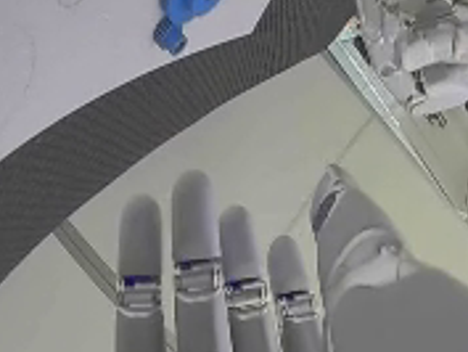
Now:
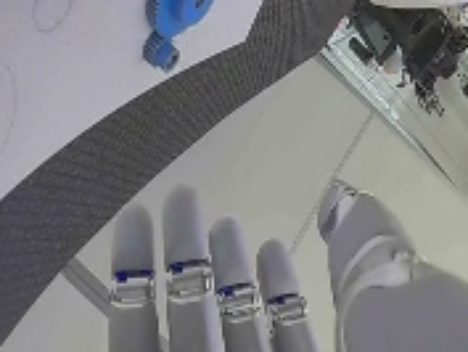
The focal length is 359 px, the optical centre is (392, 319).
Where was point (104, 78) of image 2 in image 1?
[116, 54]
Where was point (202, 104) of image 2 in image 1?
[205, 87]
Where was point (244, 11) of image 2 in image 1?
[252, 7]
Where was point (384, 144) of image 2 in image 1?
[383, 146]
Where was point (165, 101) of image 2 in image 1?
[170, 80]
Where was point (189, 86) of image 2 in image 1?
[194, 68]
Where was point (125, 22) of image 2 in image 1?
[140, 6]
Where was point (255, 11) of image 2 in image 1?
[263, 7]
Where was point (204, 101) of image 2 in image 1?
[208, 85]
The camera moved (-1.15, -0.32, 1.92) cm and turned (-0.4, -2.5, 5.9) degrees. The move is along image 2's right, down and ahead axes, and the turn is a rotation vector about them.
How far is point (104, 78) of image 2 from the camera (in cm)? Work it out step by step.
Same point in image 1: (116, 54)
Lens distortion: too large to triangulate
Depth: about 17.4 cm
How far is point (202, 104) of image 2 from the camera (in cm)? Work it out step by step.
Same point in image 1: (205, 87)
Lens distortion: too large to triangulate
Depth: about 37.3 cm
